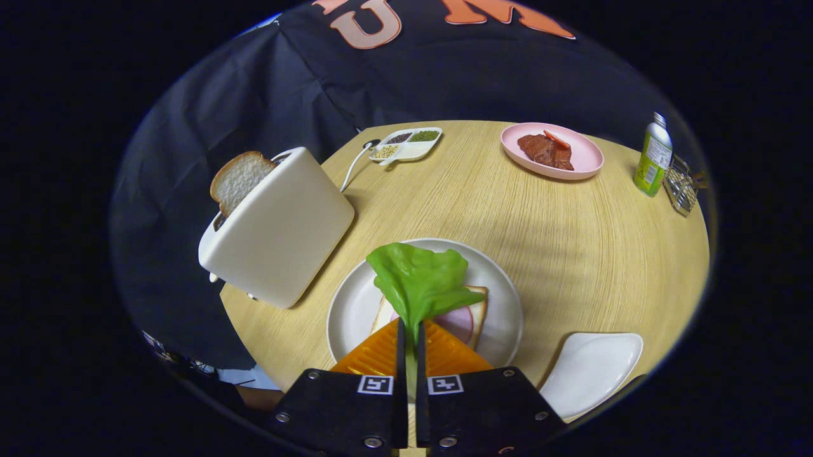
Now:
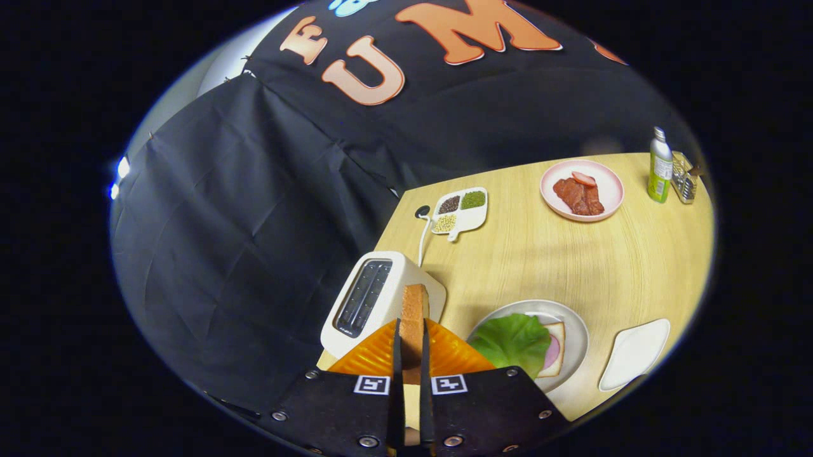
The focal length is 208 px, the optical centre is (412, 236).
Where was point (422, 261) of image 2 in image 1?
[346, 185]
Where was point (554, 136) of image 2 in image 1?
[538, 103]
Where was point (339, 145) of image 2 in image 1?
[320, 81]
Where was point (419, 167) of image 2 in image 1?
[392, 113]
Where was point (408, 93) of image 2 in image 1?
[399, 41]
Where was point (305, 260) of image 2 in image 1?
hidden
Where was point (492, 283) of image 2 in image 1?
[409, 215]
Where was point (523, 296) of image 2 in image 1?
[442, 236]
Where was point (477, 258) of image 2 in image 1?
[404, 188]
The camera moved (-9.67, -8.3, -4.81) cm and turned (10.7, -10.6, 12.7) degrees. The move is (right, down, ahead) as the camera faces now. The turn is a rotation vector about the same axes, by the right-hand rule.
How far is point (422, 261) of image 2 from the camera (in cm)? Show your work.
In image 1: (346, 185)
Lens distortion: too large to triangulate
Estimated depth ≈ 50.7 cm
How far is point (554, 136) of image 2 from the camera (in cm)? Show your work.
In image 1: (538, 103)
Lens distortion: too large to triangulate
Estimated depth ≈ 44.5 cm
